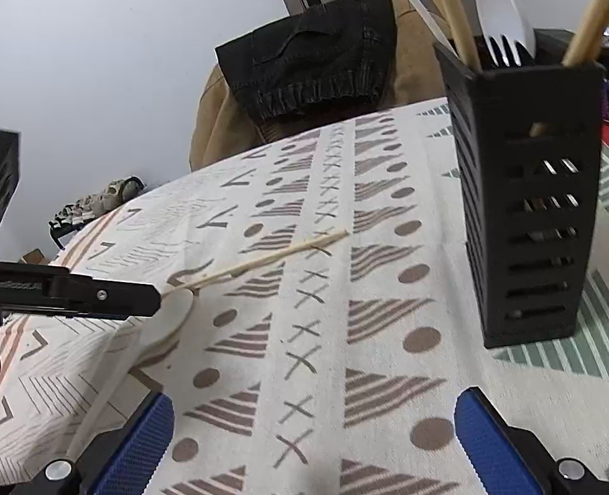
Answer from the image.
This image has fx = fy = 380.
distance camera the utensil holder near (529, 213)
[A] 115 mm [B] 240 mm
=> [A]
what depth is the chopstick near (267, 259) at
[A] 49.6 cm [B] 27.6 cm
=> [B]
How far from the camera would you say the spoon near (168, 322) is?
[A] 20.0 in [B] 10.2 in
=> [B]
